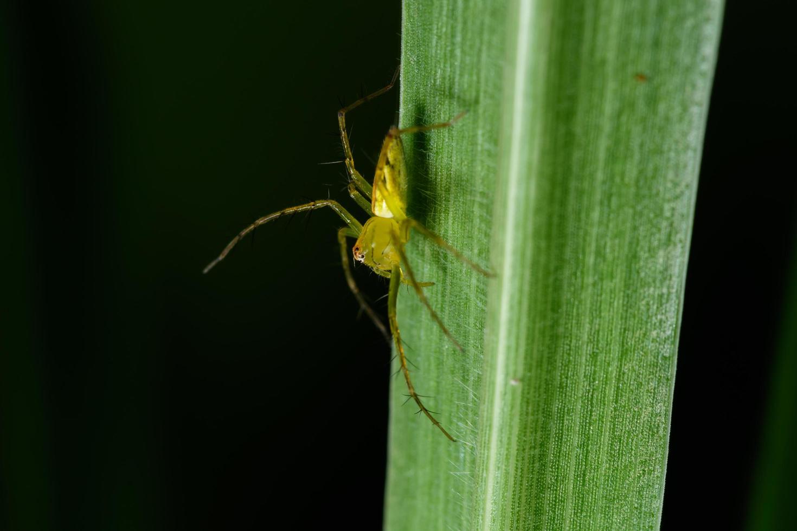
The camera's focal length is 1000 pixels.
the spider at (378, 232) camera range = 5.1 centimeters
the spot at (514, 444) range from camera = 3.8 centimeters
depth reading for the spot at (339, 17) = 6.3 centimeters
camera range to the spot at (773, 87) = 5.7 centimeters
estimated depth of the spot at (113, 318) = 6.0 centimeters
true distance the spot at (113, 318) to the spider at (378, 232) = 1.9 centimeters
